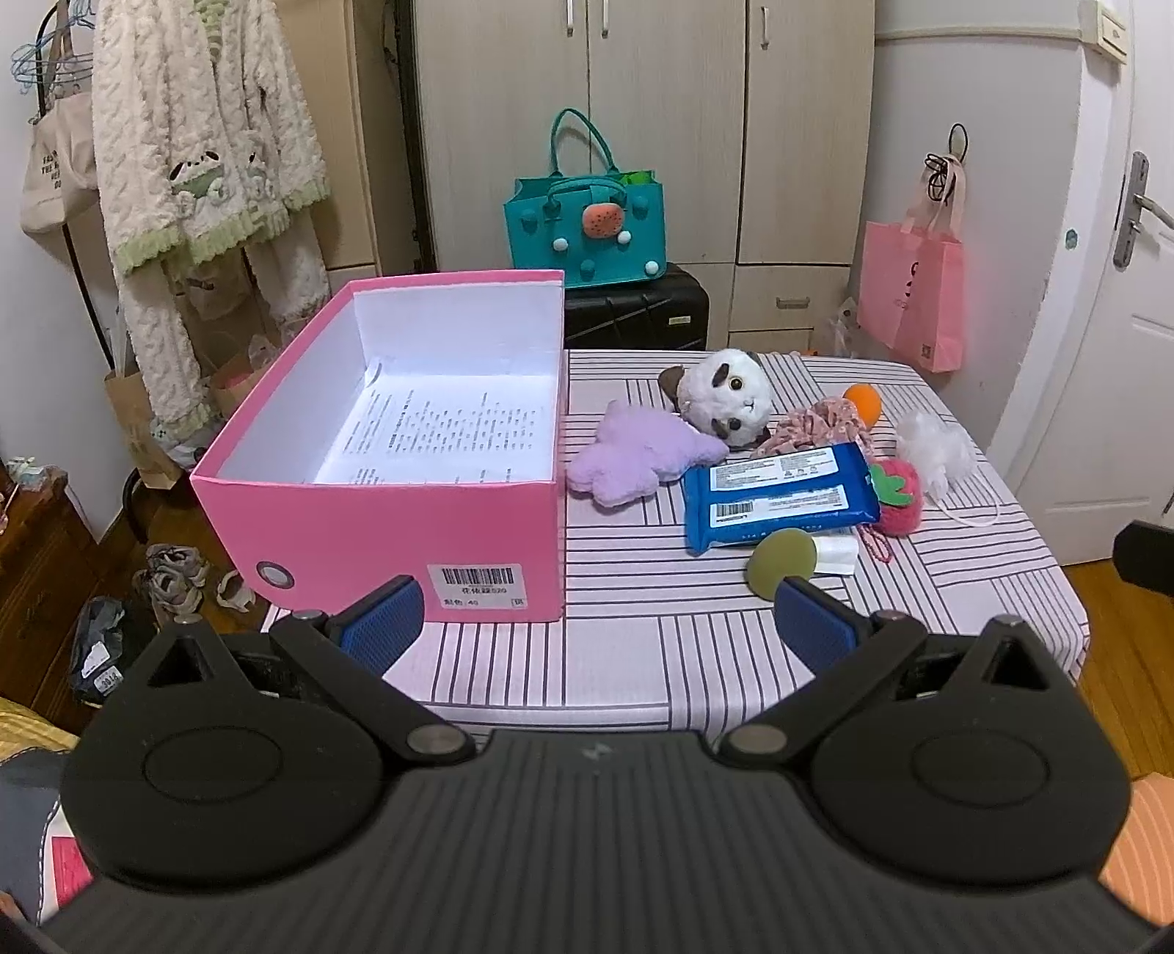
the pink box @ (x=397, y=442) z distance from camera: 43.7 cm
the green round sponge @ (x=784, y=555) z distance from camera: 30.7 cm
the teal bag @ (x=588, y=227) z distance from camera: 92.7 cm
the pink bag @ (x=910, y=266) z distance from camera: 93.6 cm
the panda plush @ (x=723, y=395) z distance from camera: 39.8 cm
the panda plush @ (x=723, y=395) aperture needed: 7.3 cm
